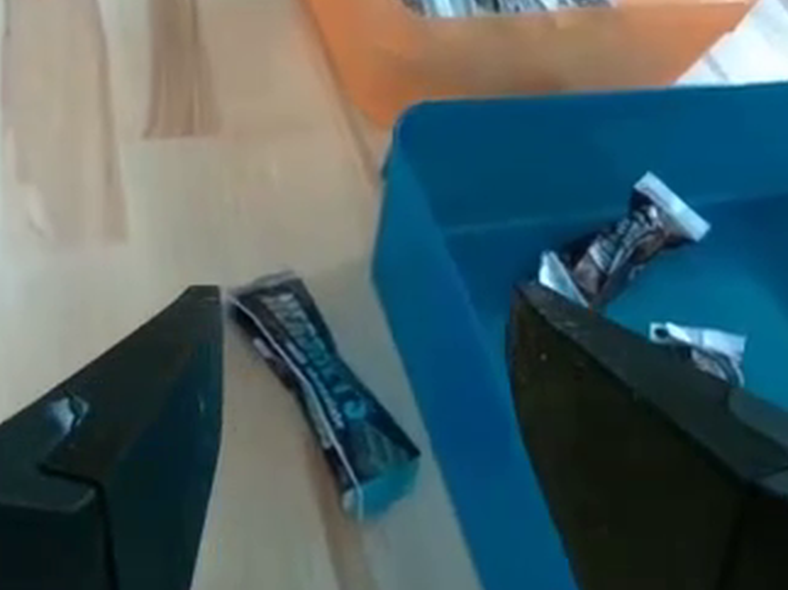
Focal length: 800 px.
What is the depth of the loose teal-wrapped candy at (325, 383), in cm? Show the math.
Real span: about 8.4 cm
Edges: (264, 278), (394, 502)
Span in the image = sqrt((394 - 264)^2 + (502 - 278)^2) = 259 px
Depth = focal length * real span / span in the image = 800 * 8.4 / 259 = 25.9 cm
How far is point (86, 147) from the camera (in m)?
0.309
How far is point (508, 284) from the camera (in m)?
0.302
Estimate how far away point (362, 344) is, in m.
0.276
